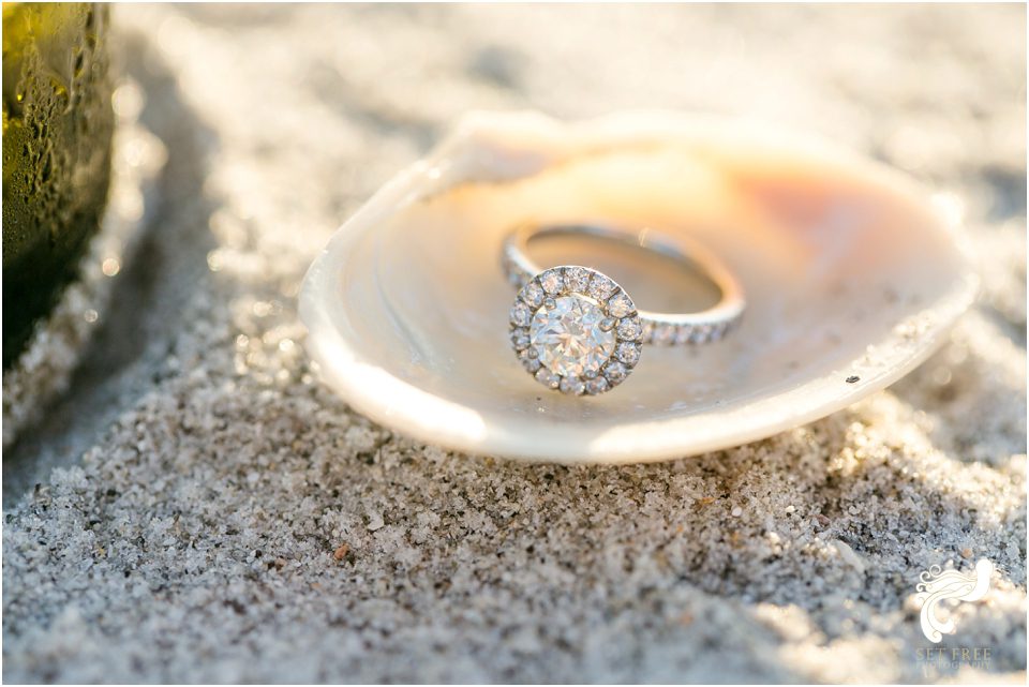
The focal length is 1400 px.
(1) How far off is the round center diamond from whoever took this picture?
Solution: 4.3in
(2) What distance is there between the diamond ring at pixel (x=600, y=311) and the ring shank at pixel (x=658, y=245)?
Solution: 1.0in
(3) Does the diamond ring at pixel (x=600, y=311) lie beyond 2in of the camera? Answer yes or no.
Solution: Yes
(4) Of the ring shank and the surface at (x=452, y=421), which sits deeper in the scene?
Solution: The ring shank
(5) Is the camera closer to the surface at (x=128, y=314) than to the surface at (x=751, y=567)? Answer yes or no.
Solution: No
